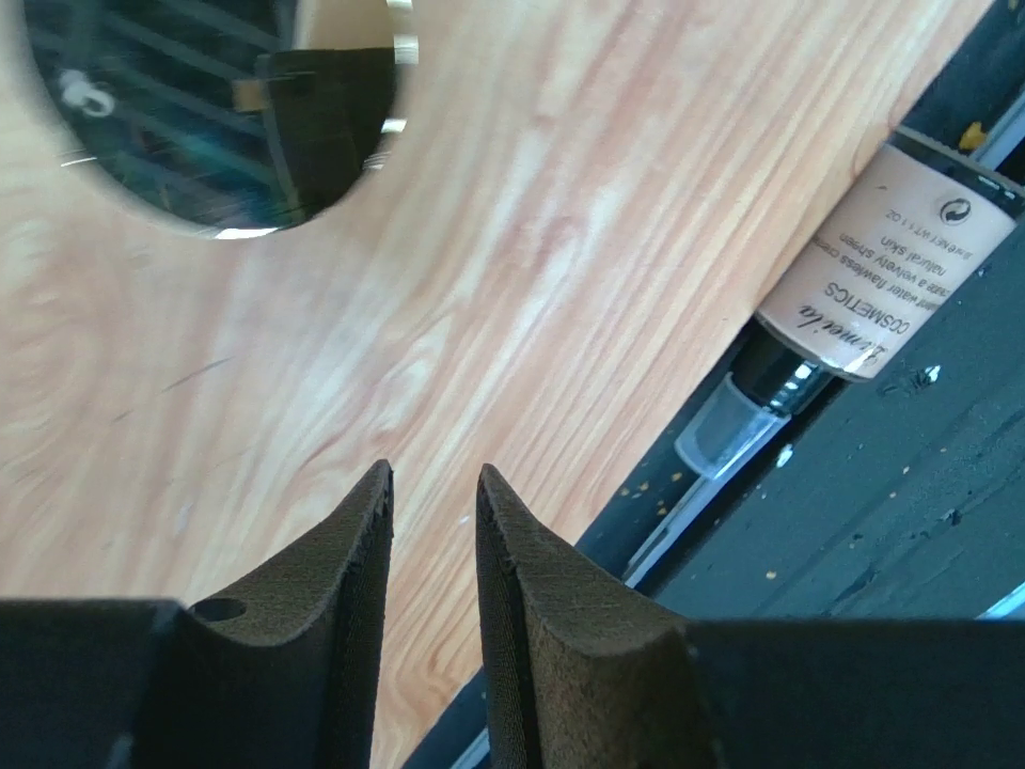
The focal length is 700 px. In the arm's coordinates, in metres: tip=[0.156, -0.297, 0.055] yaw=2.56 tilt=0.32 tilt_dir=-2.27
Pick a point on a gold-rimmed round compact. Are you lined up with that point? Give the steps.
Gold-rimmed round compact: pixel (210, 112)
Where the gripper would land: (429, 380)
Gap right in the picture ≈ -0.033 m
Gap up in the picture ≈ 0.075 m
Picture right, in the arm's axes = (cos(yaw), sin(yaw)) = (cos(2.56), sin(2.56)) = (-0.836, 0.549)
Picture up, in the arm's axes = (-sin(yaw), cos(yaw)) = (-0.549, -0.836)
Move = gap right * picture right + gap up * picture up = -0.033 * (-0.836, 0.549) + 0.075 * (-0.549, -0.836) = (-0.014, -0.081) m
New position = tip + move = (0.156, -0.297) + (-0.014, -0.081) = (0.142, -0.378) m
Length of the move = sqrt((-0.014)^2 + (-0.081)^2) = 0.082 m
Lined up (within 0.02 m)? 0.082 >= 0.02, so no
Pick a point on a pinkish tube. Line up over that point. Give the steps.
Pinkish tube: pixel (884, 281)
Where the gripper would land: (429, 380)
Gap right in the picture ≈ 0.103 m
Gap up in the picture ≈ 0.034 m
Picture right, in the arm's axes = (cos(yaw), sin(yaw)) = (cos(2.56), sin(2.56)) = (-0.836, 0.549)
Picture up, in the arm's axes = (-sin(yaw), cos(yaw)) = (-0.549, -0.836)
Move = gap right * picture right + gap up * picture up = 0.103 * (-0.836, 0.549) + 0.034 * (-0.549, -0.836) = (-0.105, 0.028) m
New position = tip + move = (0.156, -0.297) + (-0.105, 0.028) = (0.051, -0.269) m
Length of the move = sqrt((-0.105)^2 + 0.028^2) = 0.109 m
Lined up to begin with (within 0.02 m)? 0.109 >= 0.02, so no
